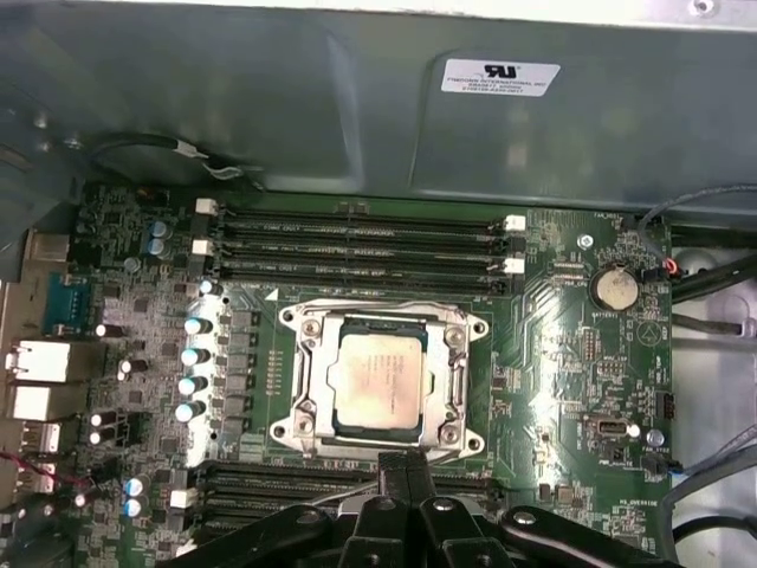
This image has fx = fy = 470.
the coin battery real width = 2.4 cm.
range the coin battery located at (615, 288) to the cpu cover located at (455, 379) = 9.0 cm.
